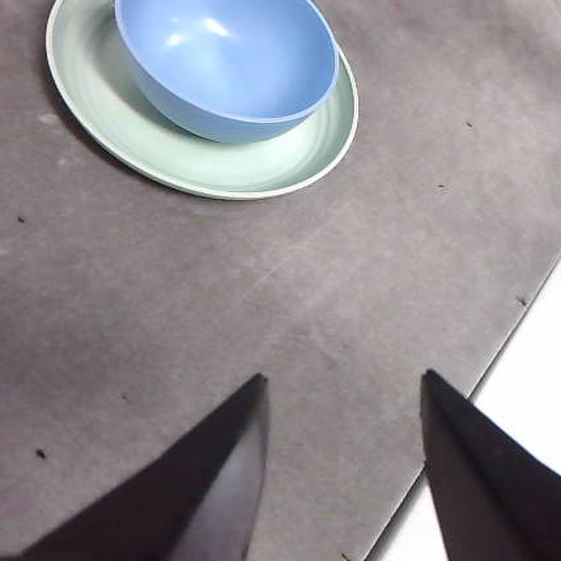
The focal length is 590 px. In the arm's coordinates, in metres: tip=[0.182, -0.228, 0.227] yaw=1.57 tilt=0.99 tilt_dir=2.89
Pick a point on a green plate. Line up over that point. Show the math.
Green plate: pixel (300, 162)
Spot straight below the gripper: (197, 533)
Offset right in the picture ≈ 0.035 m
Offset up in the picture ≈ 0.229 m
Picture right, in the arm's axes = (cos(yaw), sin(yaw)) = (cos(1.57), sin(1.57)) = (0.001, 1.000)
Picture up, in the arm's axes = (-sin(yaw), cos(yaw)) = (-1.000, 0.001)
Move = offset right * picture right + offset up * picture up = 0.035 * (0.001, 1.000) + 0.229 * (-1.000, 0.001) = (-0.229, 0.035) m
New position = tip + move = (0.182, -0.228) + (-0.229, 0.035) = (-0.047, -0.193) m
Length of the move = sqrt((-0.229)^2 + 0.035^2) = 0.232 m
Lined up before moving (within 0.02 m)? 0.232 >= 0.02, so no
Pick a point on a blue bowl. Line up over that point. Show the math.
Blue bowl: pixel (226, 41)
Spot straight below the gripper: (197, 533)
Offset right in the picture ≈ -0.027 m, after correcting for the viewing angle (in raw pixels, the point is right of the landing spot)
Offset up in the picture ≈ 0.313 m
Picture right, in the arm's axes = (cos(yaw), sin(yaw)) = (cos(1.57), sin(1.57)) = (0.001, 1.000)
Picture up, in the arm's axes = (-sin(yaw), cos(yaw)) = (-1.000, 0.001)
Move = offset right * picture right + offset up * picture up = -0.027 * (0.001, 1.000) + 0.313 * (-1.000, 0.001) = (-0.313, -0.027) m
New position = tip + move = (0.182, -0.228) + (-0.313, -0.027) = (-0.131, -0.255) m
Length of the move = sqrt((-0.313)^2 + (-0.027)^2) = 0.314 m
Lined up before moving (within 0.02 m)? 0.314 >= 0.02, so no
